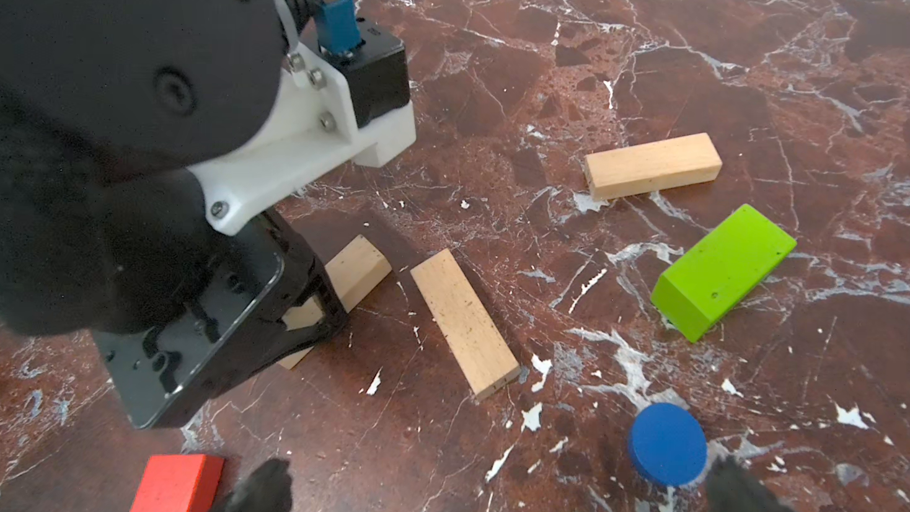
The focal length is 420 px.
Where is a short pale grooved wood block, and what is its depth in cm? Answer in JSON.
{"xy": [358, 266], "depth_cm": 24.0}
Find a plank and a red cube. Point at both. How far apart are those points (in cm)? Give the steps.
Plank: at (478, 347), depth ≈ 20.9 cm
Red cube: at (176, 491), depth ≈ 19.2 cm
Difference in the image plane ≈ 14.9 cm
Depth difference = 20.9 − 19.2 = 1.7 cm
Distance = √(difference in the image plane² + depth difference²) = √(14.9² + 1.7²) = 15.0 cm
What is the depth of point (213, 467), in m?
0.203
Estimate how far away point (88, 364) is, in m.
0.246
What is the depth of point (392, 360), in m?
0.226
